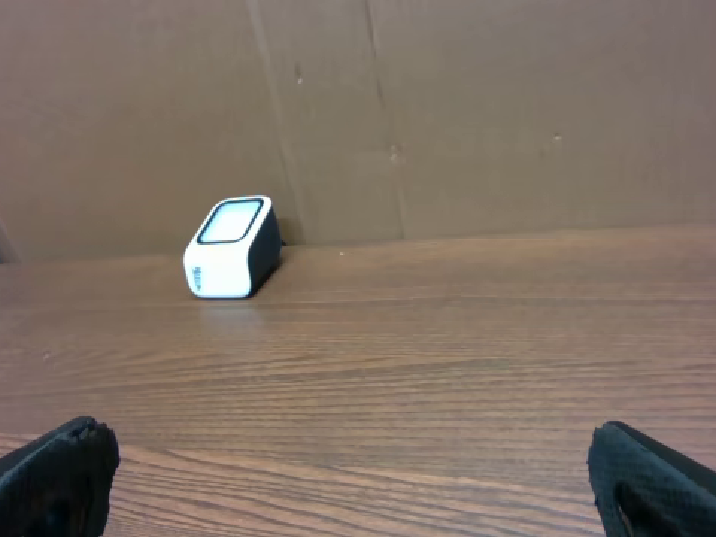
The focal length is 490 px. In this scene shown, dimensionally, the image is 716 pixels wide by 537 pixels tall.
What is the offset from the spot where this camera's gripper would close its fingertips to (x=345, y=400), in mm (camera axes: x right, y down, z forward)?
(-10, 70, 290)

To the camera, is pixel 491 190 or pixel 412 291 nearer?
pixel 412 291

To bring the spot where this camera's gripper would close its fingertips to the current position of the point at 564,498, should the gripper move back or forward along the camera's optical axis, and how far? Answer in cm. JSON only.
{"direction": "forward", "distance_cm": 18.0}

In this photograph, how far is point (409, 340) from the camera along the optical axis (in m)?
0.44

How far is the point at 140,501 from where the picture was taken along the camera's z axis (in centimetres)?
33.0

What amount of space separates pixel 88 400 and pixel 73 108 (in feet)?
1.63

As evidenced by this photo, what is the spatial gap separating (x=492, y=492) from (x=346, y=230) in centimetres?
44.4

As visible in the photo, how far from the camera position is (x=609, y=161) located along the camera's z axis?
541mm

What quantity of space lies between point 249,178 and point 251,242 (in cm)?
15.7

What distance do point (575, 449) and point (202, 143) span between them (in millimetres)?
600

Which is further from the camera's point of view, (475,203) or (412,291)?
(475,203)

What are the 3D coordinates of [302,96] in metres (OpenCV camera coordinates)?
(-0.070, -0.217, 0.608)

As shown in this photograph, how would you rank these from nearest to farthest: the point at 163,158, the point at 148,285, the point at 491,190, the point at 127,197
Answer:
the point at 491,190
the point at 148,285
the point at 163,158
the point at 127,197

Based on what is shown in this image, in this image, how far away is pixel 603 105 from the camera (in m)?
0.52

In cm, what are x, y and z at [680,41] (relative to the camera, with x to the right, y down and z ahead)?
(32.1, -22.6, 47.2)

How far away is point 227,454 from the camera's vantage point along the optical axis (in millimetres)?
357

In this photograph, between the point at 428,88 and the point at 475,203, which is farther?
the point at 475,203

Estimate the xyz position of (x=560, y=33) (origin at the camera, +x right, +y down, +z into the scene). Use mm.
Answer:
(211, -245, 498)

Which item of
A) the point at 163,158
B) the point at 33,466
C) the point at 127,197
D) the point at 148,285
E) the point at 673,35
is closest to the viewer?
the point at 33,466

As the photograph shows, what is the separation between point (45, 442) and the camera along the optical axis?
0.254 ft

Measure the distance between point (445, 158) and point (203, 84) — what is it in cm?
33.6

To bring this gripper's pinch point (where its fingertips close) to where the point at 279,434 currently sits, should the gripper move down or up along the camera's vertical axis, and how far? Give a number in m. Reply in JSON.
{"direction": "down", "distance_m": 0.091}

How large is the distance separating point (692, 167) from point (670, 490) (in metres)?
0.57

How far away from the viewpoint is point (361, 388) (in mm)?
395

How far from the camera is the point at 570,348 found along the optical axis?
391 mm

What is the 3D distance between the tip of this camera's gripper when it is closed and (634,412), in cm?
29.7

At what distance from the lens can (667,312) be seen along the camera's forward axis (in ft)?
1.34
